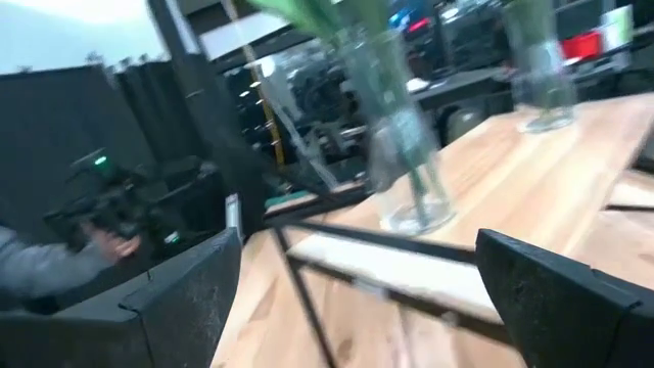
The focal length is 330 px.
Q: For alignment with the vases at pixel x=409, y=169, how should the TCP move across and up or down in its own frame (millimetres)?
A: Right: 46 millimetres / down: 20 millimetres.
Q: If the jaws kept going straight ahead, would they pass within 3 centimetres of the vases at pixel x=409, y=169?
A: No.
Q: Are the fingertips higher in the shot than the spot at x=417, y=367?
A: Yes.
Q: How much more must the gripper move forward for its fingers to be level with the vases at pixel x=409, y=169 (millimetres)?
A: 140 millimetres.
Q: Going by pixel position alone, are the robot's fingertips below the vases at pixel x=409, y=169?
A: Yes.
